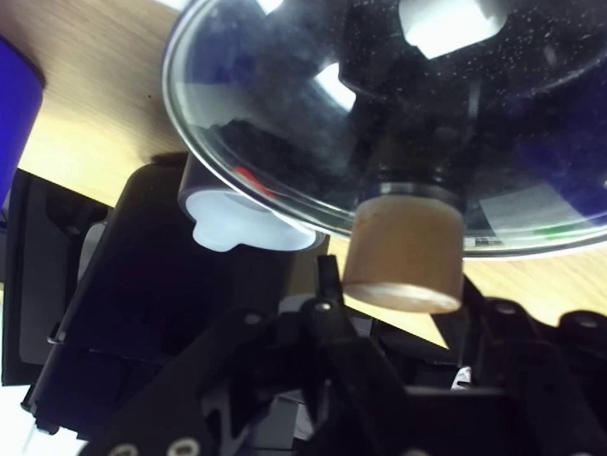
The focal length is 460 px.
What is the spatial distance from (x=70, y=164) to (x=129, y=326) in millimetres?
227

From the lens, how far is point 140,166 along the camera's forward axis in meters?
0.423

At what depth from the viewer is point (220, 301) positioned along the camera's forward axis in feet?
1.002

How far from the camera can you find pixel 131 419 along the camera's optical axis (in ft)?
0.277

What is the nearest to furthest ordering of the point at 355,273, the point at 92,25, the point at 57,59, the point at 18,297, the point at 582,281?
the point at 355,273, the point at 92,25, the point at 57,59, the point at 582,281, the point at 18,297

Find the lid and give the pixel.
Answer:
[292,120]

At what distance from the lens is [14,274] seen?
1.024 m

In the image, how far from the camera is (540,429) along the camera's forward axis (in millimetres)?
75

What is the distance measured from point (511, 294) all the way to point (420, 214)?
42.3 cm

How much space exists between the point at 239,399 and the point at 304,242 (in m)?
0.177

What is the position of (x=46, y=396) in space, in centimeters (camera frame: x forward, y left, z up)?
(29.7, 16.4, -10.8)

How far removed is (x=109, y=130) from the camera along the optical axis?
0.373 metres

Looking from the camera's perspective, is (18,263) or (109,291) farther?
(18,263)

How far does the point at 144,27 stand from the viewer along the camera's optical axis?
25.4 centimetres

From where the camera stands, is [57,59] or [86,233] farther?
[86,233]

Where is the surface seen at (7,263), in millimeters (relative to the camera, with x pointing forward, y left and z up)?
(1027, 652, -79)

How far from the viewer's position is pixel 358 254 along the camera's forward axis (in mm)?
147

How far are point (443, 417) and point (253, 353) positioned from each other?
0.045 m
